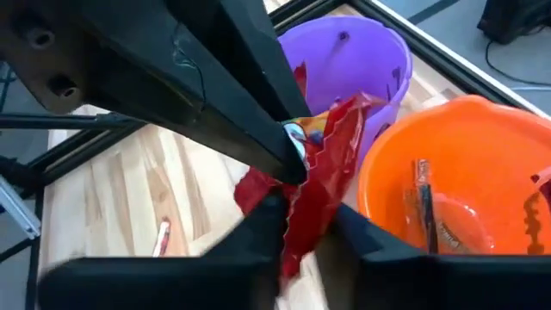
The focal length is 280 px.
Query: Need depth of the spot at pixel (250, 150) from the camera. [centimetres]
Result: 8.2 cm
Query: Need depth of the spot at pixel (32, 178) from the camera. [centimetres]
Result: 55.1 cm
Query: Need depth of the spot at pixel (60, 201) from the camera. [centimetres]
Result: 54.1 cm
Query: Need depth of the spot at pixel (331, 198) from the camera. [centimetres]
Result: 7.8 cm
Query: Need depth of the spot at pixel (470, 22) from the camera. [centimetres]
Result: 144.1 cm
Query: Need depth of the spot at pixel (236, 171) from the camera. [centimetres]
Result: 44.3 cm
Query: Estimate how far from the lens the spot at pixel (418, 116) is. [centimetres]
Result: 24.5 cm
